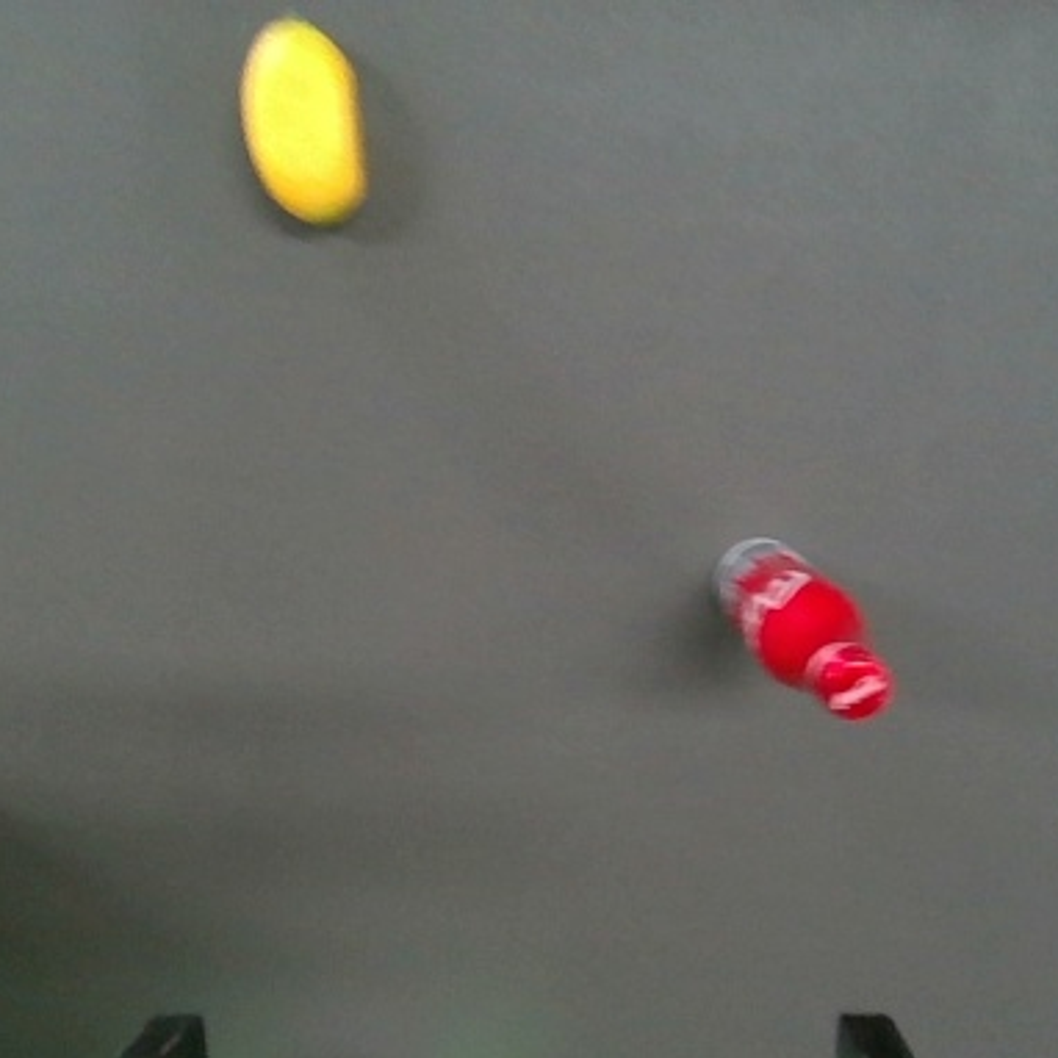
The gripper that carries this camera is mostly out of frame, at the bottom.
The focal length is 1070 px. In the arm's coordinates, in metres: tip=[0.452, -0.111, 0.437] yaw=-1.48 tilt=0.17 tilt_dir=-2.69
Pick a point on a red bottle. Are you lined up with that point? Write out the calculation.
Red bottle: pixel (801, 624)
Going straight down, the gripper lands at: (510, 532)
Gap right in the picture ≈ 0.125 m
Gap up in the picture ≈ -0.021 m
Picture right, in the arm's axes = (cos(yaw), sin(yaw)) = (cos(-1.48), sin(-1.48)) = (0.091, -0.996)
Picture up, in the arm's axes = (-sin(yaw), cos(yaw)) = (0.996, 0.091)
Move = gap right × picture right + gap up × picture up = 0.125 × (0.091, -0.996) + (-0.021) × (0.996, 0.091) = (-0.010, -0.126) m
Target = tip + move = (0.452, -0.111) + (-0.010, -0.126) = (0.442, -0.237) m
Distance to move = √((-0.010)² + (-0.126)²) = 0.126 m
Lined up (within 0.02 m)? 0.126 ≥ 0.02, so no
